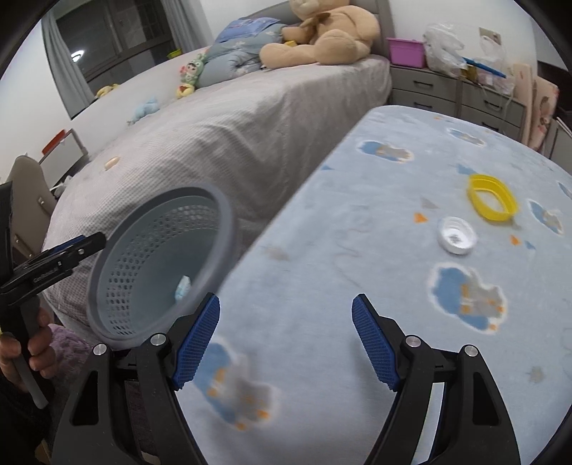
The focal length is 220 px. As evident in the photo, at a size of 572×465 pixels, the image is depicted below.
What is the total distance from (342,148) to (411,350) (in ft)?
1.027

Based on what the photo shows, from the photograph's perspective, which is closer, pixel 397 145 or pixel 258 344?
pixel 258 344

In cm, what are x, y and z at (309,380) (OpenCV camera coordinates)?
(1.7, 10.0, 13.2)

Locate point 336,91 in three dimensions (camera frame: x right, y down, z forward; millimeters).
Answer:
(183, -546, 659)

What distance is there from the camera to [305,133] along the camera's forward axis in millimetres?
620

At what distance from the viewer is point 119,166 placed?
39.3 cm

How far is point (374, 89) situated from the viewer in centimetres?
86.8

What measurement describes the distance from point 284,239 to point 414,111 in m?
0.455

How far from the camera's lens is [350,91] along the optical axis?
72.3 cm

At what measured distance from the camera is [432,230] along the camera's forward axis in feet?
0.611

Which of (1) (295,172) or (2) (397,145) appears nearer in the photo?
(2) (397,145)

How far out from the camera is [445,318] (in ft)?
0.434

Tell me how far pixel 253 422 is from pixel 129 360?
0.353 ft

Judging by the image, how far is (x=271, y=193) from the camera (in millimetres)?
606

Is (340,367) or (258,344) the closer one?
(340,367)

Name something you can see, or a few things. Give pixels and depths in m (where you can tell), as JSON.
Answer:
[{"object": "white cap", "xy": [457, 235], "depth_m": 0.172}, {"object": "yellow lid", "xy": [492, 197]}]

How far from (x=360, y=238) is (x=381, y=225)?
2.8 cm

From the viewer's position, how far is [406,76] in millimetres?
909
